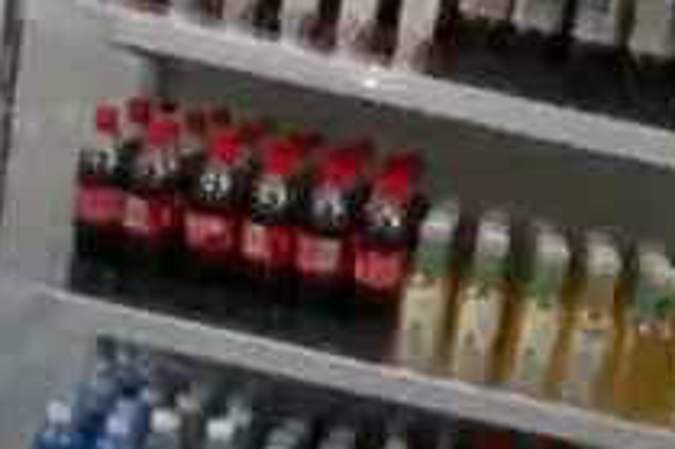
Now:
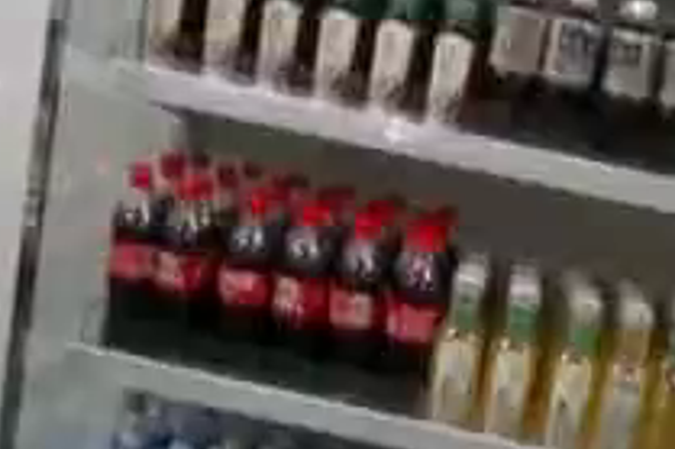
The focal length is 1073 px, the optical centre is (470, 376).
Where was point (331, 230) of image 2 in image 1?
[298, 176]
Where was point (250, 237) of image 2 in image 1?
[217, 182]
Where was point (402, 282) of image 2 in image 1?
[369, 229]
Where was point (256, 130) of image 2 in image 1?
[224, 74]
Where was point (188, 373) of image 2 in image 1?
[156, 318]
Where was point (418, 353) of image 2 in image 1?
[385, 300]
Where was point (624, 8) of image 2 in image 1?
out of view
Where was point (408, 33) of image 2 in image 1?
out of view
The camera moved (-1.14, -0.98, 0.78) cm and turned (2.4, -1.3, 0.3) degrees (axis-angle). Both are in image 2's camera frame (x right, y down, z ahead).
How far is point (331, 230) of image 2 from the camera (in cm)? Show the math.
In image 1: (298, 176)
Lens distortion: small
Without the rotation = (298, 176) rotated by (-2.4, 1.3, -0.3) degrees = (323, 224)
Disparity in x = 323 - 331 = -8 px, too small to triangulate
Depth ≈ 136.3 cm
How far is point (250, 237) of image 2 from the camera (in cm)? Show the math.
In image 1: (217, 182)
Lens distortion: small
Without the rotation = (217, 182) rotated by (-2.4, 1.3, -0.3) degrees = (243, 230)
Disparity in x = 243 - 250 = -7 px, too small to triangulate
Depth ≈ 135.6 cm
